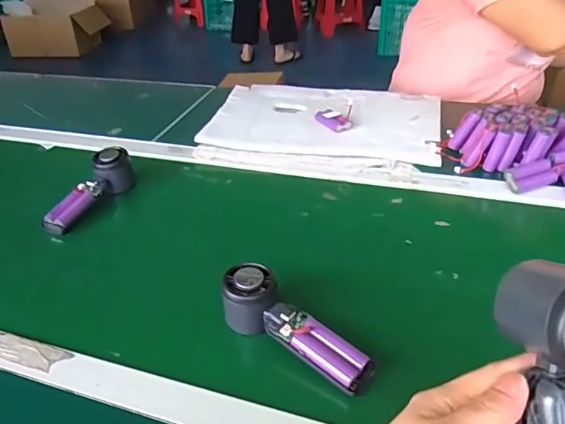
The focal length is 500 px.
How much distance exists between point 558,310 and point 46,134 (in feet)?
2.830

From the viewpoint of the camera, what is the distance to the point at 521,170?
741 millimetres

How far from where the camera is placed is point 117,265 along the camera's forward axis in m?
0.853

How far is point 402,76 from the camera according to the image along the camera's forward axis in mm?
1169

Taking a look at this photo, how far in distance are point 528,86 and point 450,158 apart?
18.16 inches

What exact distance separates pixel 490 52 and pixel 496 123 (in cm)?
34.3

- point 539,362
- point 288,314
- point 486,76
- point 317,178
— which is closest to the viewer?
point 539,362

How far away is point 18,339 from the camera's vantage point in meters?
0.510

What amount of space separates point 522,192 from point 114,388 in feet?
1.884

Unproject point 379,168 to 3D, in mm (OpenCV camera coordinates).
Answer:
(143, -66, 772)

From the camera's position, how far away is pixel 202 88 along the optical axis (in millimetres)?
1073

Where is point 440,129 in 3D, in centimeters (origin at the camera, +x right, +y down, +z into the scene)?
(26.4, -14.1, 87.2)

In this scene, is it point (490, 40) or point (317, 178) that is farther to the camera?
point (490, 40)

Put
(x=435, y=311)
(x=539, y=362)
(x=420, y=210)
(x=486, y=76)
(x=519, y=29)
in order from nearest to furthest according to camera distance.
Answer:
(x=539, y=362), (x=435, y=311), (x=420, y=210), (x=519, y=29), (x=486, y=76)

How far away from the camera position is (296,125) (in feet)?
2.955

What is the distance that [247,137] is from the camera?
0.869 meters

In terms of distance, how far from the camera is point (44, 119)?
988 mm

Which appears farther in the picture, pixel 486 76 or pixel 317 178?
pixel 486 76

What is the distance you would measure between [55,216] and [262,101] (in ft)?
1.516

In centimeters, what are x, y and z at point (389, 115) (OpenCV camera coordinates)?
(18.8, -17.2, 91.0)

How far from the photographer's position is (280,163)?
2.579 ft

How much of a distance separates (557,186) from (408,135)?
9.17 inches

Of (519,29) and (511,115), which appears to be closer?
(511,115)
